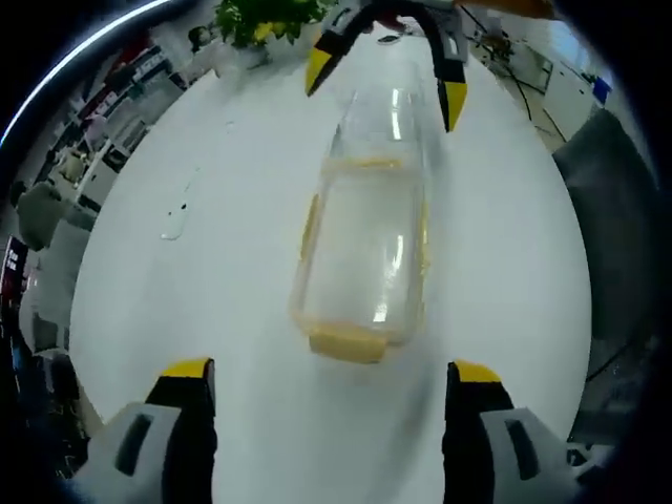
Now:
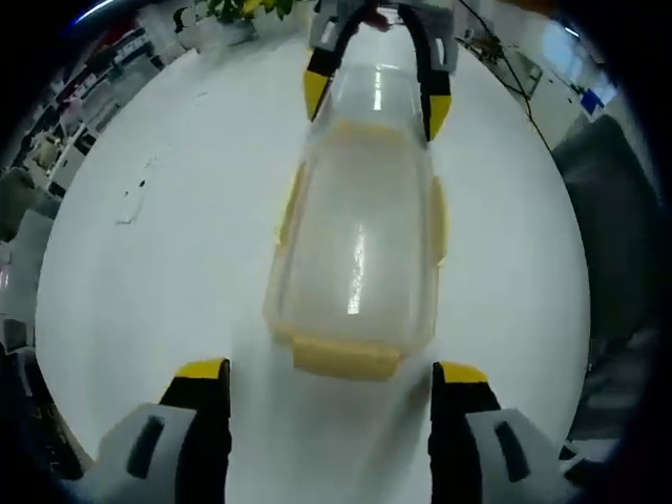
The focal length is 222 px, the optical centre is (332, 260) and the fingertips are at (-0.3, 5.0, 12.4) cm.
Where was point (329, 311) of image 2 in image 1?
[339, 309]
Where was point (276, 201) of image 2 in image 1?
[297, 226]
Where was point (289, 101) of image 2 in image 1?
[307, 124]
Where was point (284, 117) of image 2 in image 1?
[304, 140]
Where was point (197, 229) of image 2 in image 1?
[235, 247]
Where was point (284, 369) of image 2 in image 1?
[304, 357]
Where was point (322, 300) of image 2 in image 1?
[334, 301]
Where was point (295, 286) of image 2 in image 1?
[313, 289]
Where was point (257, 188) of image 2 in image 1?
[283, 213]
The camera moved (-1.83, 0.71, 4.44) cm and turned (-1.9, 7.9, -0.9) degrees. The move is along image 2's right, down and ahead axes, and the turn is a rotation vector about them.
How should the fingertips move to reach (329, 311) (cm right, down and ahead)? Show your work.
Match in image 1: (339, 309)
Lens distortion: small
With the camera's turn undone = (339, 309) rotated by (1.9, -7.9, 0.9) degrees = (308, 301)
Parallax in x = 308 - 329 = -21 px
Pixels from centre = 308 - 332 = -24 px
Depth = (focal length * move right - pixels from centre * move ahead) / parallax = (222 * (-1.83) - (-24) * 4.44) / (-21) = (-406.26 - (-106.56)) / (-21) = -299.7 / (-21) = 14.3 cm
Right of the camera = (x - centre x) * depth / focal length = (329 - 332) * 14.3 / 222 = -0.2 cm
Down from the camera = (y - centre y) * depth / focal length = (311 - 260) * 14.3 / 222 = 3.3 cm
Offset = (right, down, depth) - fingertips = (-0.2, 3.3, 14.3) - (-0.3, 5.0, 12.4) = (0.1, -1.7, 1.9) cm
Between the fingers? no
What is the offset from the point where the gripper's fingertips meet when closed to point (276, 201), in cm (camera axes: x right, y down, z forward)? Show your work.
Match in image 1: (297, 226)
Lens distortion: too large to triangulate
Estimated depth ~ 16.8 cm
Right of the camera ~ -4.4 cm
Down from the camera ~ -4.7 cm
Offset = (right, down, depth) - fingertips = (-4.4, -4.7, 16.8) - (-0.3, 5.0, 12.4) = (-4.1, -9.7, 4.4) cm
Between the fingers? no
